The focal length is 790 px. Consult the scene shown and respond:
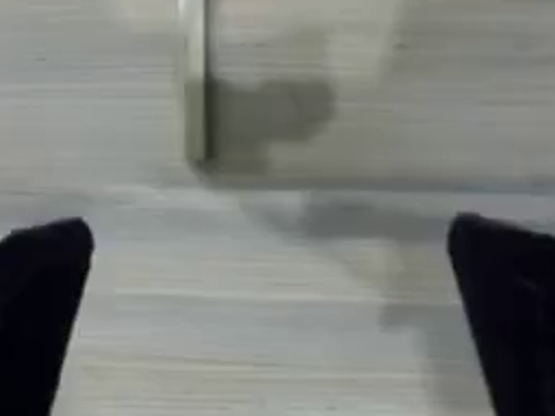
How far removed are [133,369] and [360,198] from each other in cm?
14.6

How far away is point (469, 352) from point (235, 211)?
13.3 centimetres

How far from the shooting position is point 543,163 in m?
0.36

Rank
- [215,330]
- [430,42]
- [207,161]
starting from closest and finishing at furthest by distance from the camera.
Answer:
1. [430,42]
2. [207,161]
3. [215,330]

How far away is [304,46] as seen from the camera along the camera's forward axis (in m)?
0.35

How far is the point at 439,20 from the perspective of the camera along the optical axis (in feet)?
1.12

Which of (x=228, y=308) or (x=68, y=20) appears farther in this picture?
(x=228, y=308)

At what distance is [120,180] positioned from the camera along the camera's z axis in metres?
0.37

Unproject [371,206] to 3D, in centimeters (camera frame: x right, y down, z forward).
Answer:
(4.4, -0.1, 37.0)

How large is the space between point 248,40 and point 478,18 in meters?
0.10

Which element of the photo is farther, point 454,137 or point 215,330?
point 215,330

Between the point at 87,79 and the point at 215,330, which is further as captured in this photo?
the point at 215,330

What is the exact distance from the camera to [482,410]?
39.9 cm

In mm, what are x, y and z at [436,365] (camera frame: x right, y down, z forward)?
(78, 77, 393)

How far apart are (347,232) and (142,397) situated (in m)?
0.14

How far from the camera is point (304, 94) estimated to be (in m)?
0.35

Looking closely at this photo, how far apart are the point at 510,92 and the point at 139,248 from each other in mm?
186

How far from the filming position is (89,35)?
0.35 m

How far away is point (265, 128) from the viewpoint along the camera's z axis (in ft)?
1.18

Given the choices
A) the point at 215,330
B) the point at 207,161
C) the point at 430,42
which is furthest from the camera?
the point at 215,330

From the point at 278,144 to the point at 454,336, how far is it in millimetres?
127

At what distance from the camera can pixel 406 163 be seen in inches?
14.25

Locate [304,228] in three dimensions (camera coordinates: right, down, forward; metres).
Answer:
(0.013, 0.010, 0.375)
